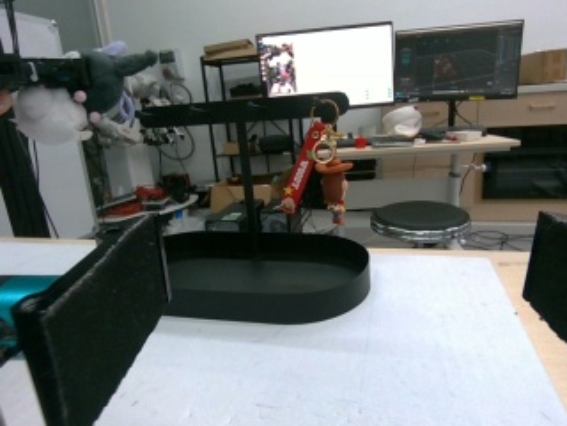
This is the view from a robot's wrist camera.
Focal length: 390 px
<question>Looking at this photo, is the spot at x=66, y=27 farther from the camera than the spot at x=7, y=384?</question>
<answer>yes</answer>
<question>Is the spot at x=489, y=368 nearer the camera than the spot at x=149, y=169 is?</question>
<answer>yes</answer>
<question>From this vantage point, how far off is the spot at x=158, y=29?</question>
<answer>~3.4 metres</answer>
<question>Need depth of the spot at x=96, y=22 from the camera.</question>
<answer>~3.4 metres</answer>
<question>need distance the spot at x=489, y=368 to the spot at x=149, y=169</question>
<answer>~3.2 metres</answer>
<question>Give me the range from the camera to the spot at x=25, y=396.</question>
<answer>~0.3 metres</answer>
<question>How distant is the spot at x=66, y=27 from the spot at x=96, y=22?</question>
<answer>~0.4 metres</answer>
